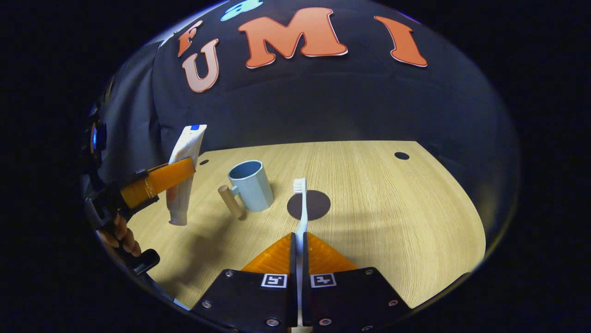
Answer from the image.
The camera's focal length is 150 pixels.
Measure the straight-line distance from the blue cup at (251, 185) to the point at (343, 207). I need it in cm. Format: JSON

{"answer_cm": 19.4}

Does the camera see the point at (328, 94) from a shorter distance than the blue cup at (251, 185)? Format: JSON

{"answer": false}

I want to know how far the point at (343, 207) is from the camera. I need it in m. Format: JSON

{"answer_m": 0.296}

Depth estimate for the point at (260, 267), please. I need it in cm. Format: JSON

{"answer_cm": 8.0}

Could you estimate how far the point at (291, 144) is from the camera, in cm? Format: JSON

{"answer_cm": 58.7}

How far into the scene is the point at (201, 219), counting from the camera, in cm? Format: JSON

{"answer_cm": 30.1}

